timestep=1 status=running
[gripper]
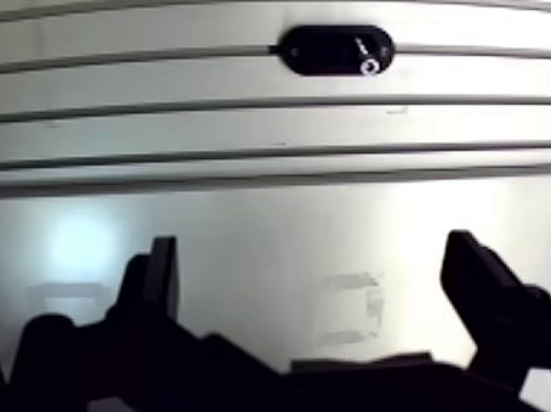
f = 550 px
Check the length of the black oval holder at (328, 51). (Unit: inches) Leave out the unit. 4.5
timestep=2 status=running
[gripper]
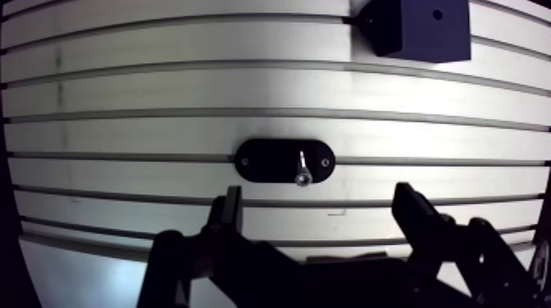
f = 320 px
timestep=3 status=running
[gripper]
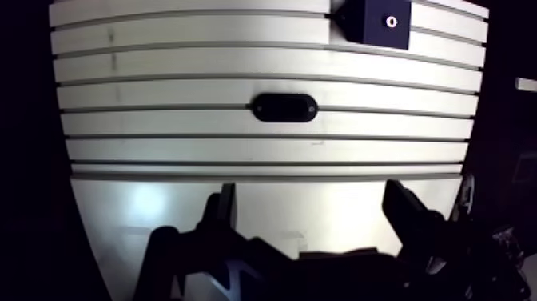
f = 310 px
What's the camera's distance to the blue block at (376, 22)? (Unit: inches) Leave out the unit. 14.5
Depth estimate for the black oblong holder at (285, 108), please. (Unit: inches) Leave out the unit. 18.6
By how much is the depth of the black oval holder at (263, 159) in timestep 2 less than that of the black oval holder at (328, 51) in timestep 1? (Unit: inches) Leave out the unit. 6.0
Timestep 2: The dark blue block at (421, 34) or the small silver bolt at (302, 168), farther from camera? small silver bolt
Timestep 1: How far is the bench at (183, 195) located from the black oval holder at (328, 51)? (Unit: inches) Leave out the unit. 7.7
